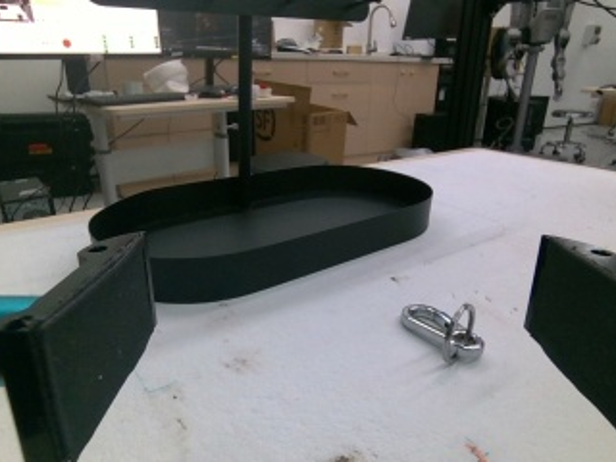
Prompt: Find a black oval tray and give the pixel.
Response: (276, 226)

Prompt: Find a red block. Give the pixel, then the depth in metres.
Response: I don't see any red block in this image.

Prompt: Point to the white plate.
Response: This photo doesn't show any white plate.

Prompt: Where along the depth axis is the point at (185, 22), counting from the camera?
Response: Somewhere near 1.70 m.

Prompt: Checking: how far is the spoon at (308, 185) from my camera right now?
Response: I don't see the spoon anywhere in the frame.

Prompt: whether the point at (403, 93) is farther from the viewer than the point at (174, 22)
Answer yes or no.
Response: Yes.

